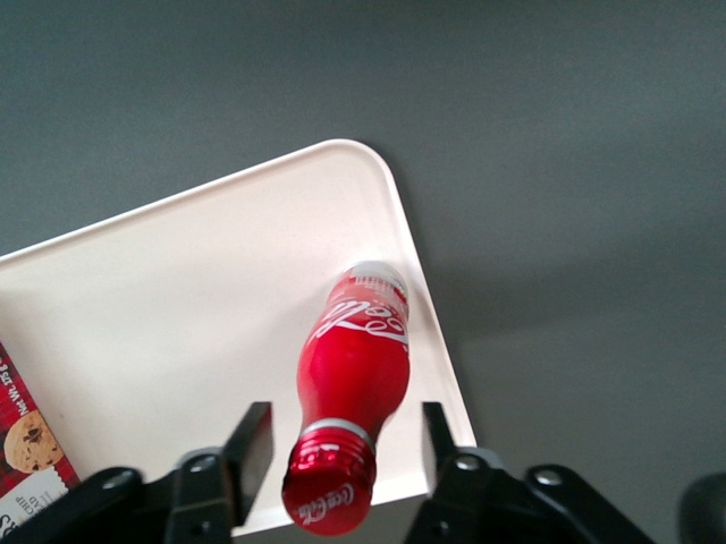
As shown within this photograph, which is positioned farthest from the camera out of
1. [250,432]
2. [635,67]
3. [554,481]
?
[635,67]

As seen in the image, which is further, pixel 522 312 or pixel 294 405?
pixel 294 405

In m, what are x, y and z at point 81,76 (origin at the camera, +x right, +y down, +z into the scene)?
(-0.185, -0.127, 0.278)

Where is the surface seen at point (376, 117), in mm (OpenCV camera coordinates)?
(5, -98, 274)

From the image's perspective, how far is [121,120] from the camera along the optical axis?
28.3 cm

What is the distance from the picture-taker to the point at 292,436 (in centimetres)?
32.7

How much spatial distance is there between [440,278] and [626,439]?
18.4 cm

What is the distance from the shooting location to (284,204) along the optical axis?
288mm

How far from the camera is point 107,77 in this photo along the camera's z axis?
278 millimetres

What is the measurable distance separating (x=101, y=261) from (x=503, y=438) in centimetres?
31.5

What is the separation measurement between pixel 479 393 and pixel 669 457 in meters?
0.15

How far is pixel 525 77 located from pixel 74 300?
1.117ft

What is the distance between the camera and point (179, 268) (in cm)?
30.2

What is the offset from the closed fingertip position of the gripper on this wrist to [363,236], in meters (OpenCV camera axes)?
(0.007, -0.077, 0.135)

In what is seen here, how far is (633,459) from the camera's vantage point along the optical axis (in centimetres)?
31.9

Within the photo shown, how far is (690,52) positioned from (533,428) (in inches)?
10.30

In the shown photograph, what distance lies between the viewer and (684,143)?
0.877ft

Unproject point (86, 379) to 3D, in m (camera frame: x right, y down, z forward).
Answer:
(-0.211, 0.080, 0.325)

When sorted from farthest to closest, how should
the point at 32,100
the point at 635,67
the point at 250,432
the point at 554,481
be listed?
the point at 32,100 > the point at 635,67 > the point at 250,432 > the point at 554,481

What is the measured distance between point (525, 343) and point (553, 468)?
21.6 centimetres

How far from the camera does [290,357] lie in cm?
31.3

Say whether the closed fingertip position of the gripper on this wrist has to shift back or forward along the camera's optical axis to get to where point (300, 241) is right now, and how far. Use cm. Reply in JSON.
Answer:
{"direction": "forward", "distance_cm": 13.8}

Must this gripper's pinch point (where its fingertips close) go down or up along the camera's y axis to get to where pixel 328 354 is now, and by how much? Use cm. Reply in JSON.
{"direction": "up", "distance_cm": 2.1}

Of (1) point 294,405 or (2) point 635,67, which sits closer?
(2) point 635,67

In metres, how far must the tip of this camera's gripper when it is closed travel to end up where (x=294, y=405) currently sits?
0.18

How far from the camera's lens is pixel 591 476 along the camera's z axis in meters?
0.32

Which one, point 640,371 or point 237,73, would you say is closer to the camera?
point 237,73
